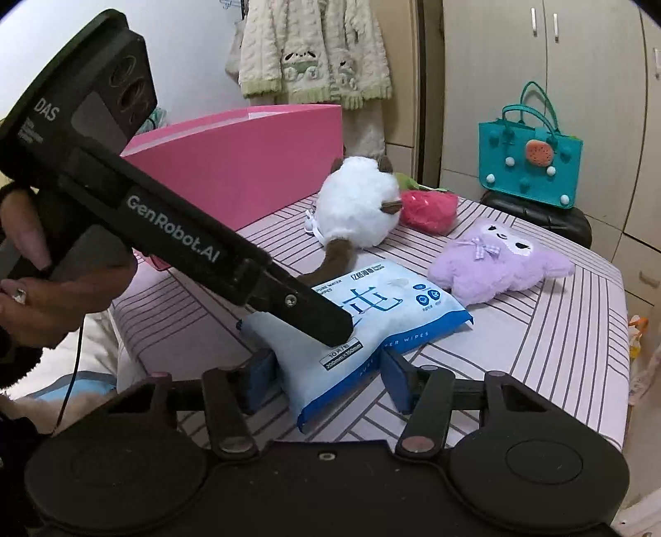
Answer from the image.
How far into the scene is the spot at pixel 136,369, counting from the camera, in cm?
Its depth is about 15.6 cm.
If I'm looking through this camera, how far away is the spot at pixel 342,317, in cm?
Around 12.6 cm.
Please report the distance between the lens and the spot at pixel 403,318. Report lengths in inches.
About 6.1 in from the camera.
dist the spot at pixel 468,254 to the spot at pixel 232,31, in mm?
That's roughly 1575 mm.
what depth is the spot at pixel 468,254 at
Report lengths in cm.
Somewhere near 19.1 cm.
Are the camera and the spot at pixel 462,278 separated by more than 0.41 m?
no
